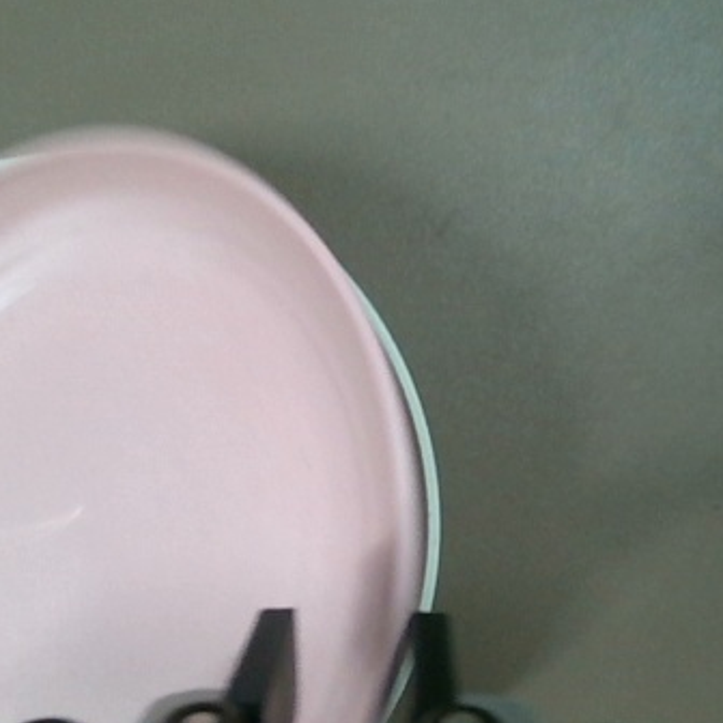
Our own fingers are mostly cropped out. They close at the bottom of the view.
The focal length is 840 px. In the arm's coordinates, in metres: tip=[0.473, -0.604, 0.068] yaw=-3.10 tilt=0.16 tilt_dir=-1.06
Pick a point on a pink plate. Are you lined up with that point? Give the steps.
Pink plate: pixel (102, 424)
Spot straight below the gripper: (362, 661)
Offset right in the image ~ -0.067 m
Offset up in the image ~ 0.054 m
Image right, in the arm's axes = (cos(yaw), sin(yaw)) = (cos(-3.10), sin(-3.10)) = (-0.999, -0.042)
Image up, in the arm's axes = (-sin(yaw), cos(yaw)) = (0.042, -0.999)
Move = offset right * image right + offset up * image up = -0.067 * (-0.999, -0.042) + 0.054 * (0.042, -0.999) = (0.069, -0.051) m
Goal = tip + move = (0.473, -0.604) + (0.069, -0.051) = (0.542, -0.655) m
Distance to move = sqrt(0.069**2 + (-0.051)**2) = 0.086 m
Lined up (within 0.02 m)? 0.086 >= 0.02, so no
